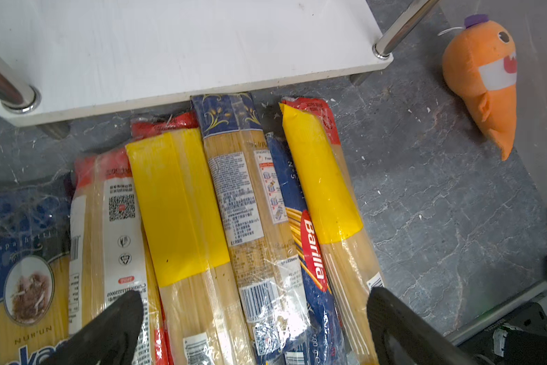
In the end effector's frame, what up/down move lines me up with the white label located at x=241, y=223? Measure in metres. The gripper should go 0.059 metres down.
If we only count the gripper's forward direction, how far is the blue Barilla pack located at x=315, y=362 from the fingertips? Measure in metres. Approx. 0.068 metres.
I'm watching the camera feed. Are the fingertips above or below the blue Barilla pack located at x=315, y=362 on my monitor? The fingertips appear above the blue Barilla pack located at x=315, y=362 in the photo.
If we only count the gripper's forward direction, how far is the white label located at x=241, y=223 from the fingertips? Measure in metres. Approx. 0.127 metres.
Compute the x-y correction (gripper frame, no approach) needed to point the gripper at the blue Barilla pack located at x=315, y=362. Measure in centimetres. Move 6.1 centimetres right and 17.6 centimetres down.
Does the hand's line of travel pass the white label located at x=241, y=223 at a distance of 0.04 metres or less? no
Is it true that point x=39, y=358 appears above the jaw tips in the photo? No.
